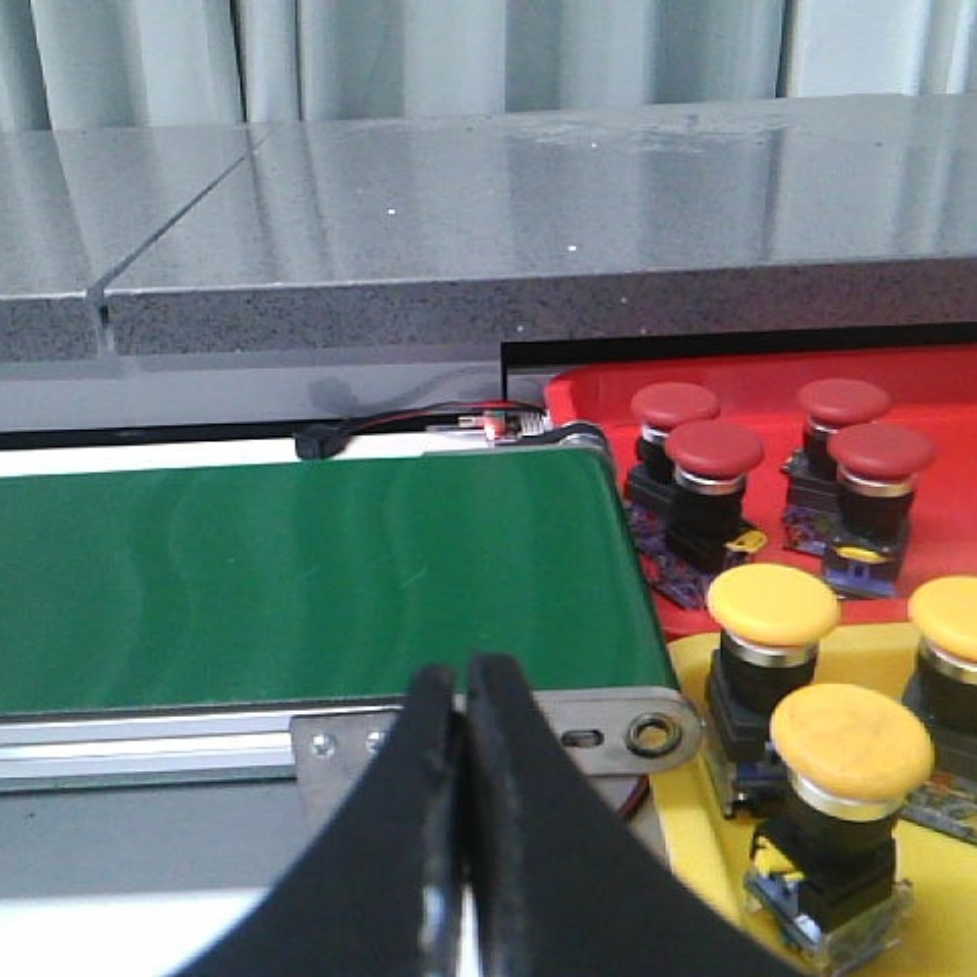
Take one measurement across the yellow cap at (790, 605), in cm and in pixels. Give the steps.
Physical size ≈ 3.7 cm
Edges: (709, 605), (837, 605)
Size in pixels = 837 - 709 = 128 px
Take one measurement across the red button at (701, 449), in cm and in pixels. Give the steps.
Physical size ≈ 3.7 cm
Edges: (666, 449), (762, 449)
Size in pixels = 762 - 666 = 96 px
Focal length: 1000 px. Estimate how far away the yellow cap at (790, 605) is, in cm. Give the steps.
Depth = focal length × physical size / size in pixels = 1000 × 3.7 / 128 = 28.9 cm
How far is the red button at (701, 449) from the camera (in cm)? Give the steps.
Depth = focal length × physical size / size in pixels = 1000 × 3.7 / 96 = 38.5 cm
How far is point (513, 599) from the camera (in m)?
0.324
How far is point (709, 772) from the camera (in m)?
0.341
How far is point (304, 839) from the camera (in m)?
0.308
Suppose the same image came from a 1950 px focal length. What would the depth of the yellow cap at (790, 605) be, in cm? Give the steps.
Depth = focal length × physical size / size in pixels = 1950 × 3.7 / 128 = 56.4 cm
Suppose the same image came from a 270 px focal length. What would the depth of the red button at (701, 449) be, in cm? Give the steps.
Depth = focal length × physical size / size in pixels = 270 × 3.7 / 96 = 10.4 cm
